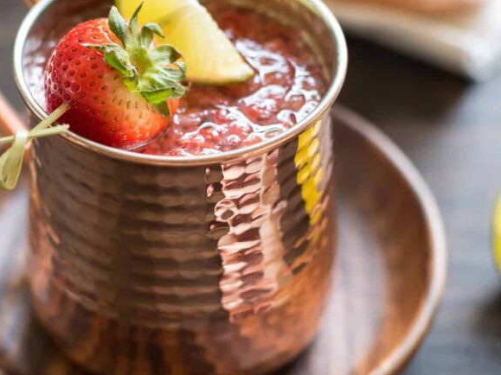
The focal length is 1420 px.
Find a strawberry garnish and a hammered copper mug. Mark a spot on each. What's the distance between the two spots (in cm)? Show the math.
Strawberry garnish: at (114, 80), depth ≈ 35.1 cm
Hammered copper mug: at (168, 219), depth ≈ 35.8 cm
Gap in the image plane ≈ 3.7 cm
Depth gap = 35.8 − 35.1 = 0.7 cm
Total distance = √(gap in the image plane² + depth gap²) = √(3.7² + 0.7²) = 3.8 cm
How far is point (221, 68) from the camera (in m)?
0.39
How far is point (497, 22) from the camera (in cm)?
54.9
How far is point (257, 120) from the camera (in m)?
0.38
